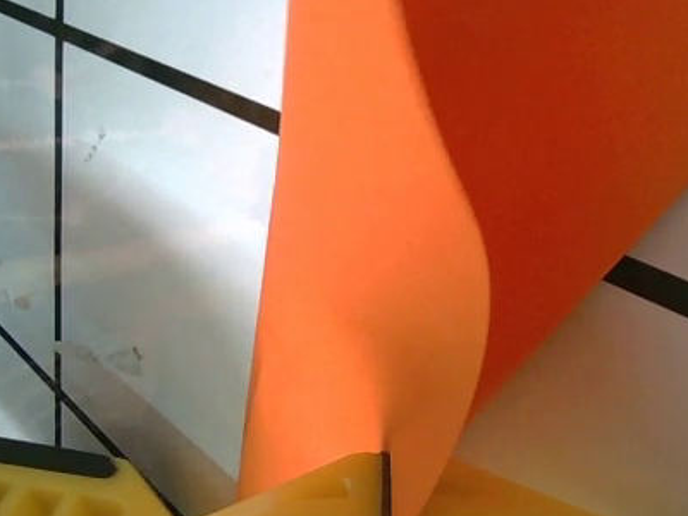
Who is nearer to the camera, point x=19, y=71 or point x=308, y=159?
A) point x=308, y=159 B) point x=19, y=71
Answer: A
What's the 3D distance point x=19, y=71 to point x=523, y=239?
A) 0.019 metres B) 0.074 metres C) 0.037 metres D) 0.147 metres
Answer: D
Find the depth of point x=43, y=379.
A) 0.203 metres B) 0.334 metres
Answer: A
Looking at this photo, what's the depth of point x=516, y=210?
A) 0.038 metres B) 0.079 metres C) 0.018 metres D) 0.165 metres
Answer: B
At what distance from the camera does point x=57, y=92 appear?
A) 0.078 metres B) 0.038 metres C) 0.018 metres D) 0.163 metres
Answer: D
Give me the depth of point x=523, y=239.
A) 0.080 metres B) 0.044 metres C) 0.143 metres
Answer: A
